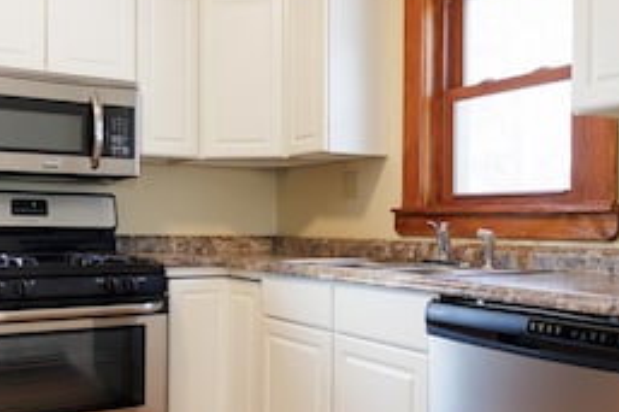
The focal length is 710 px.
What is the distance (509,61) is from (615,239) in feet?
2.64

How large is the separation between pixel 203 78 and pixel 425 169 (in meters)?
1.06

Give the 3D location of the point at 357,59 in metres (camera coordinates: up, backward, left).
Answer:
(0.59, -2.94, -0.19)

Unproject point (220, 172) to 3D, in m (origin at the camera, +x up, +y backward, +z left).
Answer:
(0.16, -3.50, 0.44)

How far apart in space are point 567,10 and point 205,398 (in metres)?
1.88

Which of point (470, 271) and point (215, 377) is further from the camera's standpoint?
point (215, 377)

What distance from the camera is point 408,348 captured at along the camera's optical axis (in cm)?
190

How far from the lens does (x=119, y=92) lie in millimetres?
2797

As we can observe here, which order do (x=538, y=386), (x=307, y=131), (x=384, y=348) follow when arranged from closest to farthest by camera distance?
(x=538, y=386), (x=384, y=348), (x=307, y=131)

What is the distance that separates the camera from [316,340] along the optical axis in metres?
2.26

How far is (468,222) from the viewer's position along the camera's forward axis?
2.60m

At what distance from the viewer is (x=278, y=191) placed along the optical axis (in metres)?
3.67

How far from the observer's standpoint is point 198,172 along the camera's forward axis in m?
3.43

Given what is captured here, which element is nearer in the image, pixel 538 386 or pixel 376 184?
pixel 538 386

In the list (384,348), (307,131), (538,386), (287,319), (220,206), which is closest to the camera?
(538,386)

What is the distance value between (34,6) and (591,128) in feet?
6.72

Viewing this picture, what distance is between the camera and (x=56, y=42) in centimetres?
277

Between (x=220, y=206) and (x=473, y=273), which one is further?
(x=220, y=206)

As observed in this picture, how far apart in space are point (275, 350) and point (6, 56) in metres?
1.50

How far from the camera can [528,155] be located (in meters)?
2.51

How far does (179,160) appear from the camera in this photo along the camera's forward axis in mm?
3226

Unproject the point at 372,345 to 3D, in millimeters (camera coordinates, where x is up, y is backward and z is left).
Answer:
(-397, -2022, -174)

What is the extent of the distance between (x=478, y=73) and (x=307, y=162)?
942mm
